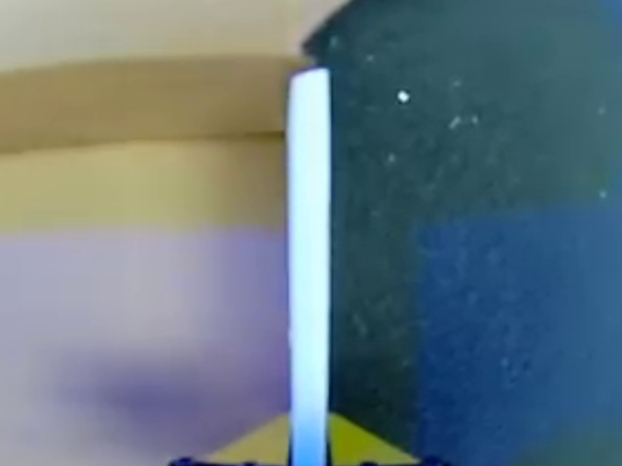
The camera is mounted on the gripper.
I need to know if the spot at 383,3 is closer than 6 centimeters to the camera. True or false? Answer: false
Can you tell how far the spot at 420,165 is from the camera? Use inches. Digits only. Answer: 4.3
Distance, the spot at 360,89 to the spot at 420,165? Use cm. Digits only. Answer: 2.3
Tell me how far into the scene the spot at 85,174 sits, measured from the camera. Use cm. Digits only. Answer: 10.6
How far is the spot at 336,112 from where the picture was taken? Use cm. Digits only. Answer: 10.9
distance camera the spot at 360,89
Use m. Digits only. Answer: 0.109
